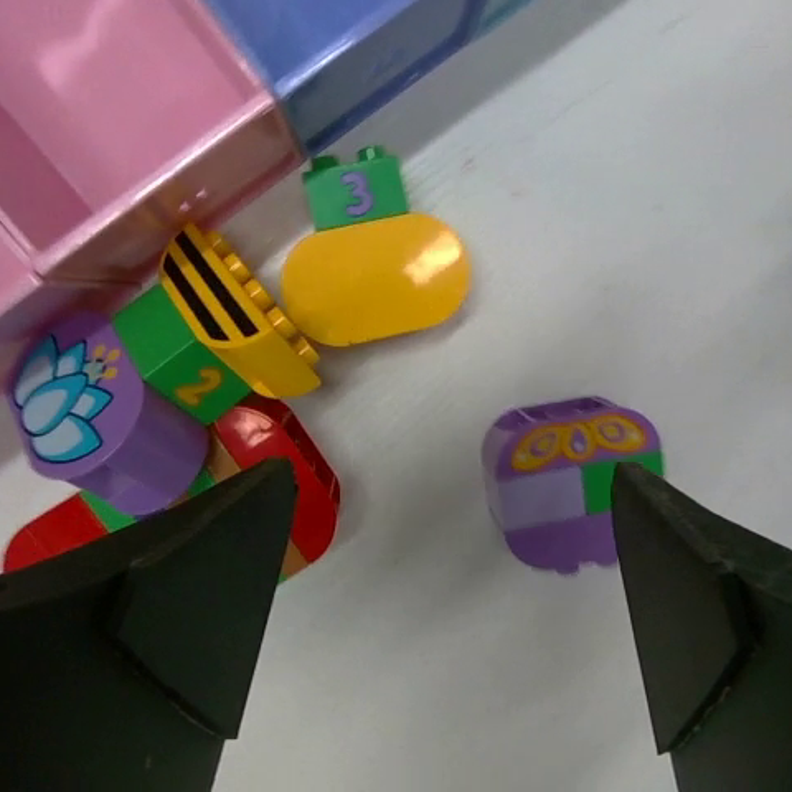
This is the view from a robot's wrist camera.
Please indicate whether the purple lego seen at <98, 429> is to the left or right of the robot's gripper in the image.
left
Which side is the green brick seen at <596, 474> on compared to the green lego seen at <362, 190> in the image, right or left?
right
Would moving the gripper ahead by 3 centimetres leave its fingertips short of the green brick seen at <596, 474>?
yes
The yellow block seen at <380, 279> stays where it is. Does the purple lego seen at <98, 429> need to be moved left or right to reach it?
right
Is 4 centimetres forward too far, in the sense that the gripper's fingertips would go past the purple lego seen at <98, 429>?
yes
